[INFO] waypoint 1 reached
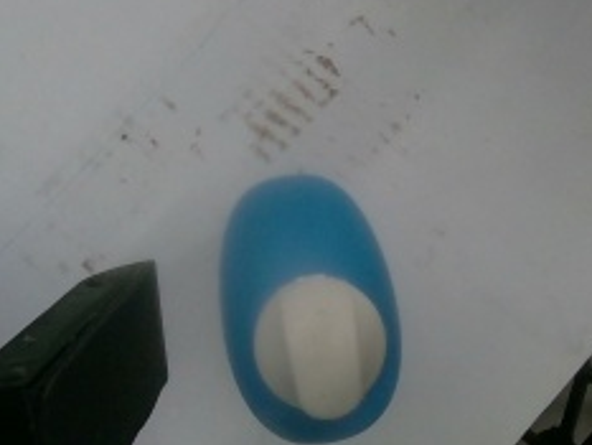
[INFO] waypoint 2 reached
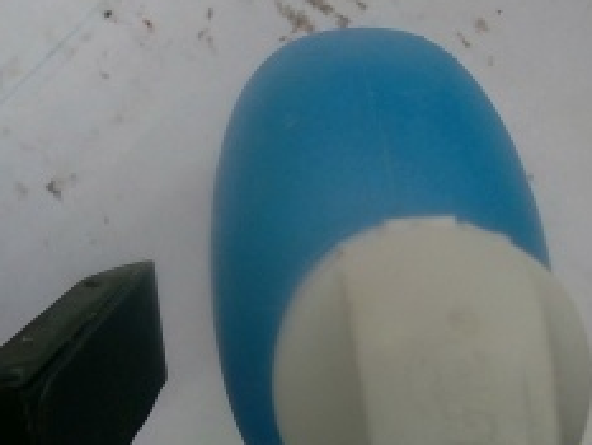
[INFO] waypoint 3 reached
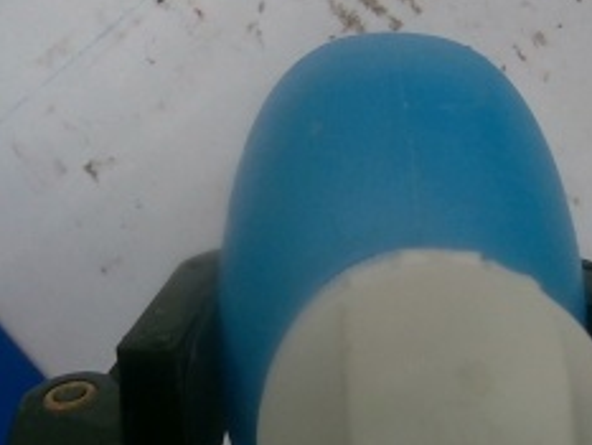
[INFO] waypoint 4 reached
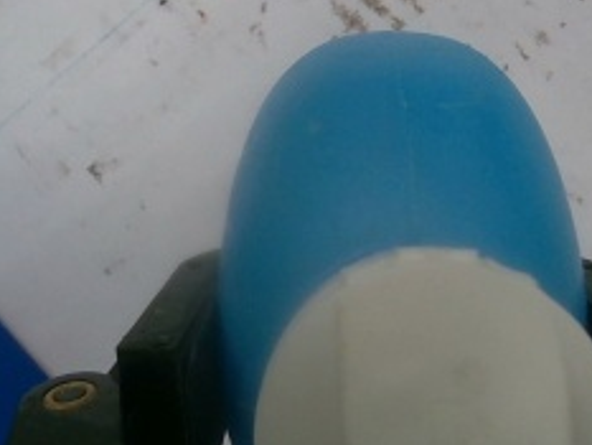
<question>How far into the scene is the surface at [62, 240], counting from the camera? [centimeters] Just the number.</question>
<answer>24.4</answer>
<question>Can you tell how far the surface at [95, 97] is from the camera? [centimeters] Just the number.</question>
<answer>24.1</answer>
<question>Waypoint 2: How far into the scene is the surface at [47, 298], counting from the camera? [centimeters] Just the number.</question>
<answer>24.1</answer>
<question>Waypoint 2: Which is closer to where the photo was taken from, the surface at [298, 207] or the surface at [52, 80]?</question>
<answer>surface at [298, 207]</answer>
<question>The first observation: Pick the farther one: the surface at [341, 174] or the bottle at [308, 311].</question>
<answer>surface at [341, 174]</answer>
